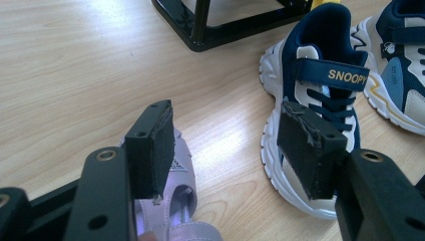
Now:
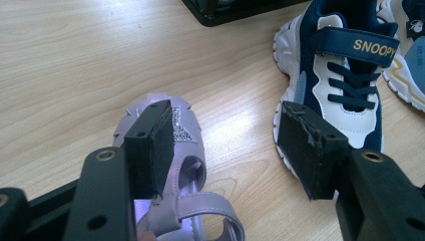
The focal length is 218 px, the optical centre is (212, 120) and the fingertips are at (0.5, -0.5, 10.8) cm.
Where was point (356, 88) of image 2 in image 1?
[334, 112]
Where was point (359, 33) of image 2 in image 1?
[332, 64]
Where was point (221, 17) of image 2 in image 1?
[208, 43]
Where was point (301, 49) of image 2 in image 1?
[283, 75]
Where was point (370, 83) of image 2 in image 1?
[346, 107]
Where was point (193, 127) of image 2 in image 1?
[184, 154]
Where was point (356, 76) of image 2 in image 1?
[333, 101]
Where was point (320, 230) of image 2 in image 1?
out of view
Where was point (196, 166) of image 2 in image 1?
[188, 191]
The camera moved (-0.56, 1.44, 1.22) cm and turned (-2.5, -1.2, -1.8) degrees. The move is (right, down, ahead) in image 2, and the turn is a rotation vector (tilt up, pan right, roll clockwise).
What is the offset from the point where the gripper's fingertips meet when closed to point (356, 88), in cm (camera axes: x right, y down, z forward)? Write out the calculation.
In image 1: (334, 112)
Lens distortion: small
With the camera's turn undone = (334, 112) rotated by (2.5, 1.2, 1.8) degrees = (341, 106)
Shift in y = 106 - 88 = 18 px
Pixels from centre = 106 - 120 = -14 px
Depth = (focal length * move down - pixels from centre * move ahead) / shift = (218 * 1.44 - (-14) * 1.22) / 18 = (313.92 - (-17.08)) / 18 = 331 / 18 = 18.4 cm
Right of the camera = (x - centre x) * depth / focal length = (356 - 212) * 18.4 / 218 = 12.2 cm
Down from the camera = (y - centre y) * depth / focal length = (88 - 120) * 18.4 / 218 = -2.7 cm
Offset = (right, down, depth) - fingertips = (12.2, -2.7, 18.4) - (0.5, -0.5, 10.8) = (11.7, -2.2, 7.6) cm
Between the fingers? no
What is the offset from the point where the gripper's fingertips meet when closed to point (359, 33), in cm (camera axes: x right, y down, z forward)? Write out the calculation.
In image 1: (332, 64)
Lens distortion: small
With the camera's turn undone = (332, 64) rotated by (2.5, 1.2, 1.8) degrees = (341, 57)
Shift in y = 57 - 33 = 24 px
Pixels from centre = 57 - 120 = -63 px
Depth = (focal length * move down - pixels from centre * move ahead) / shift = (218 * 1.44 - (-63) * 1.22) / 24 = (313.92 - (-76.86)) / 24 = 390.78 / 24 = 16.3 cm
Right of the camera = (x - centre x) * depth / focal length = (359 - 212) * 16.3 / 218 = 11.0 cm
Down from the camera = (y - centre y) * depth / focal length = (33 - 120) * 16.3 / 218 = -6.5 cm
Offset = (right, down, depth) - fingertips = (11.0, -6.5, 16.3) - (0.5, -0.5, 10.8) = (10.5, -6.0, 5.5) cm
Between the fingers? no
